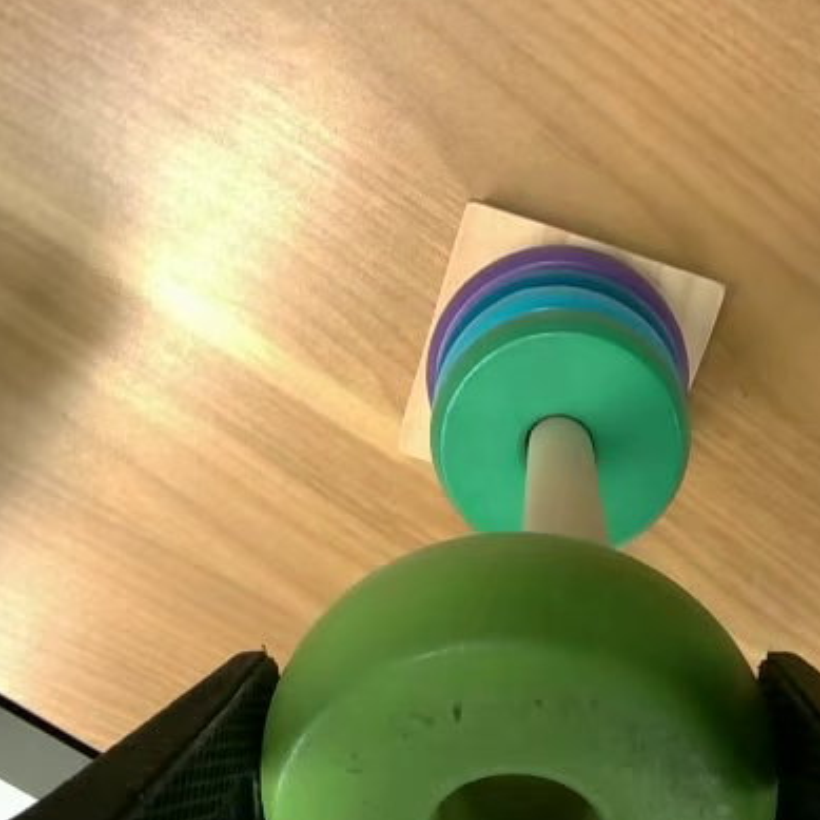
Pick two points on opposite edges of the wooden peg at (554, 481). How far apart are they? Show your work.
Actual size: about 1.3 cm
Endpoints: (525, 481), (597, 481)
Size in pixels = 597 - 525 = 72 px
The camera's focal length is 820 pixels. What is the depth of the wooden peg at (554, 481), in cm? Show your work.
Depth = focal length * actual size / size in pixels = 820 * 1.3 / 72 = 14.8 cm
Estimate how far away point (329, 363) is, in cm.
28.0
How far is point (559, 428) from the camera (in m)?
0.175
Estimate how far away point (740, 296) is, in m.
0.269
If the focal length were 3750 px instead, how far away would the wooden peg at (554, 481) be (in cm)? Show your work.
Depth = focal length * actual size / size in pixels = 3750 * 1.3 / 72 = 67.7 cm
